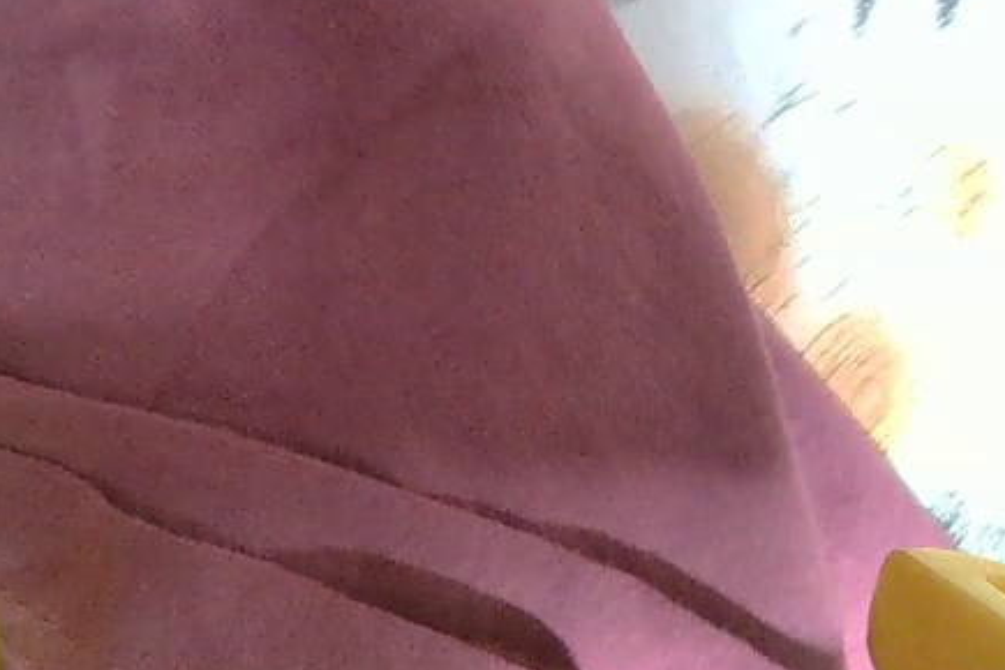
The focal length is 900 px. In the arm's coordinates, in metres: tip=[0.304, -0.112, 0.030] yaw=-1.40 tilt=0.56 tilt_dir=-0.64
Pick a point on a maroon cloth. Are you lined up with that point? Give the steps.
Maroon cloth: pixel (188, 232)
Going straight down, the gripper lands at: (342, 525)
Gap right in the image ~ -0.017 m
Gap up in the image ~ 0.037 m
Image right, in the arm's axes = (cos(yaw), sin(yaw)) = (cos(-1.40), sin(-1.40)) = (0.170, -0.985)
Image up, in the arm's axes = (-sin(yaw), cos(yaw)) = (0.985, 0.170)
Move = gap right * image right + gap up * image up = -0.017 * (0.170, -0.985) + 0.037 * (0.985, 0.170) = (0.034, 0.023) m
New position = tip + move = (0.304, -0.112) + (0.034, 0.023) = (0.338, -0.089) m
Distance to move = sqrt(0.034**2 + 0.023**2) = 0.041 m
Lined up (within 0.02 m)? 0.041 >= 0.02, so no
